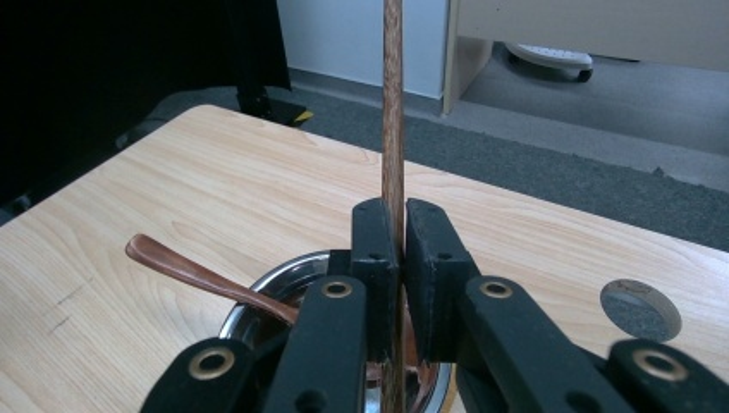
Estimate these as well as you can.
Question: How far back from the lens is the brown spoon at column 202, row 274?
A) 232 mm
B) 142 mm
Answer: A

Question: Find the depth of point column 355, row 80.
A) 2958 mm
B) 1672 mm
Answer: B

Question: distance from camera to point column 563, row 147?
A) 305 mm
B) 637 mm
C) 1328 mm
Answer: C

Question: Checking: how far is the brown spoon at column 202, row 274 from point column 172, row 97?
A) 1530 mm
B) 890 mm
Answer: A

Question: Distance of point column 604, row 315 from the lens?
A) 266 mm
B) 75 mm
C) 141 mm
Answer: A

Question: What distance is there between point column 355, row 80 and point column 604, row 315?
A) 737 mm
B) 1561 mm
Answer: B

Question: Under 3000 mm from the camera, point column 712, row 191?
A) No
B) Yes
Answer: B

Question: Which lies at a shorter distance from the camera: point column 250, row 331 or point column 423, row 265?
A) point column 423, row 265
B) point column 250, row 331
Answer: A

